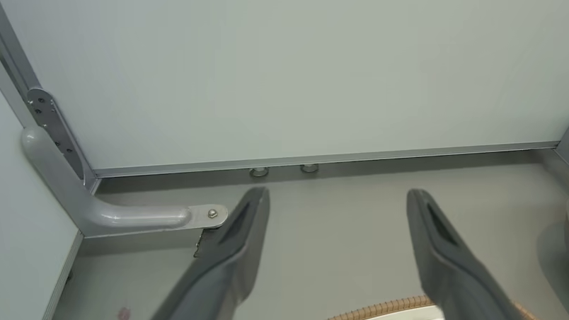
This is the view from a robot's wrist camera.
### What distance is the basket at [355, 315] from the camera at?
0.349 metres

### What's the distance to the wall at [298, 42] from the camera position?
0.514 metres

### What is the distance between the surface at [318, 86] and the wall at [298, 42], measured point to point?
0.080 metres

